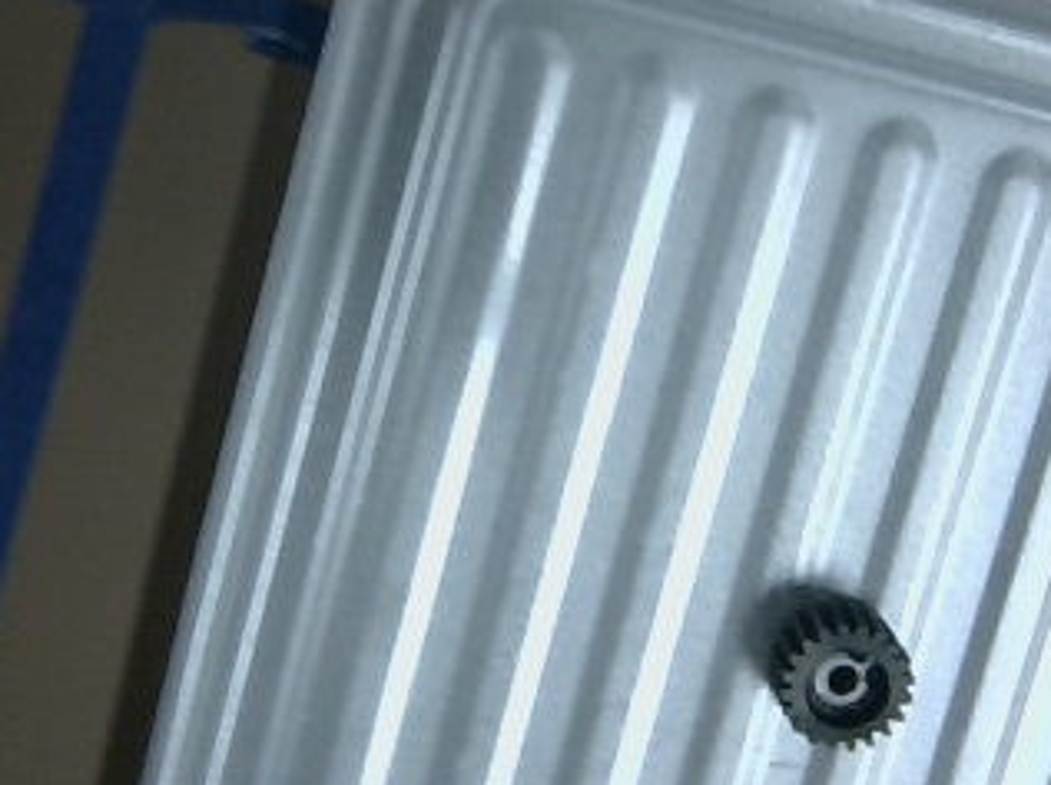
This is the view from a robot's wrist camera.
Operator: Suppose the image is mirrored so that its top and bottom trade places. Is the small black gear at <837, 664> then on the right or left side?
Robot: right
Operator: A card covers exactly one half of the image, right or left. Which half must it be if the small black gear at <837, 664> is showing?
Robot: left
